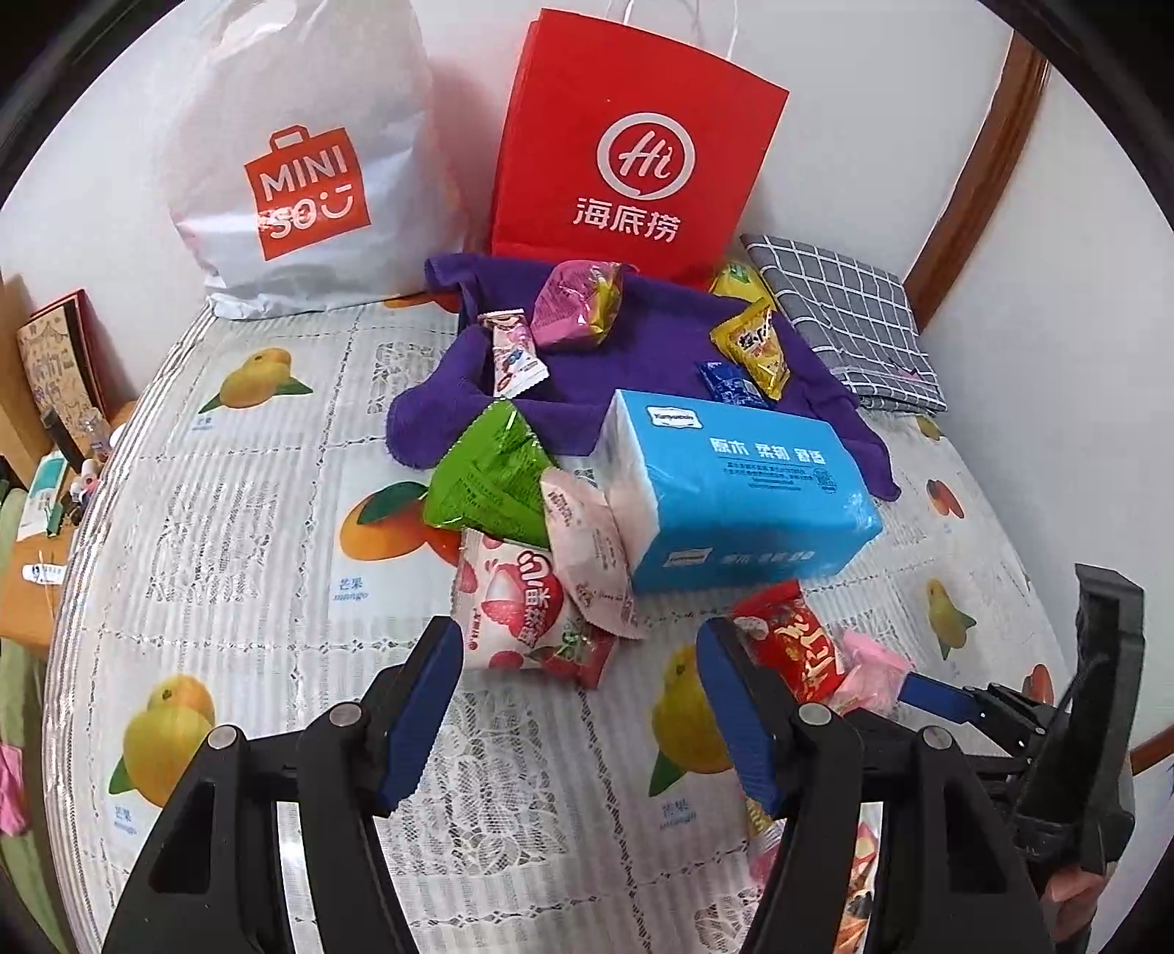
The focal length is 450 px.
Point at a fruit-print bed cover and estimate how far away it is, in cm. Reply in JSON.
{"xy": [241, 527], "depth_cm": 18.6}
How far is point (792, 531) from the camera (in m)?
0.20
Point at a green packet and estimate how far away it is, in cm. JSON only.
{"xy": [492, 469], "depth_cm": 19.4}
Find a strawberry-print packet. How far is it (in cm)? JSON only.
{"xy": [519, 607], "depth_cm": 18.3}
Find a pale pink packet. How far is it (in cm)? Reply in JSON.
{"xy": [588, 542], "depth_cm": 18.6}
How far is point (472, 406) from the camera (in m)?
0.22
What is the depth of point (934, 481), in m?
0.38
